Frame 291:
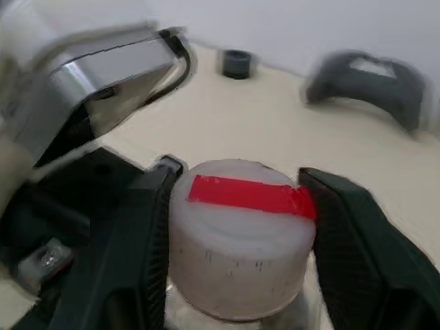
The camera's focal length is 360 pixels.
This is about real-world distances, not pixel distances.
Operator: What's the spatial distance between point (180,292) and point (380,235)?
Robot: 54 mm
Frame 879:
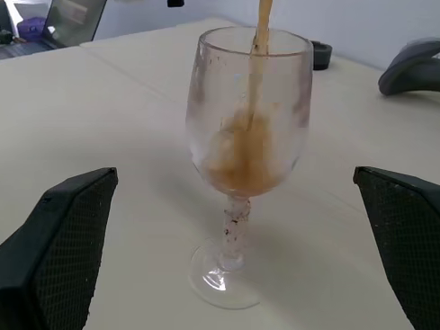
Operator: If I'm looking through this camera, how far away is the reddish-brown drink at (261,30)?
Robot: 176 mm
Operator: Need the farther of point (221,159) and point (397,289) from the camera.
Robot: Point (221,159)
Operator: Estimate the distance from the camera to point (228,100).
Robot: 171 mm
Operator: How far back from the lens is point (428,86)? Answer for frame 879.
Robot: 518 mm
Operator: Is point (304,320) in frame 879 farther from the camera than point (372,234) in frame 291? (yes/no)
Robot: Yes
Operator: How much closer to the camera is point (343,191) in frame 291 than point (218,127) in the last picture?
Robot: 100 mm
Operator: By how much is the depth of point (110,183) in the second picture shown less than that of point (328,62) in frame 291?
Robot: 425 mm
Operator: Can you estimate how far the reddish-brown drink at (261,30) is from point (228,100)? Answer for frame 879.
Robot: 41 mm
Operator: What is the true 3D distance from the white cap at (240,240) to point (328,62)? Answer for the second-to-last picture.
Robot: 496 mm
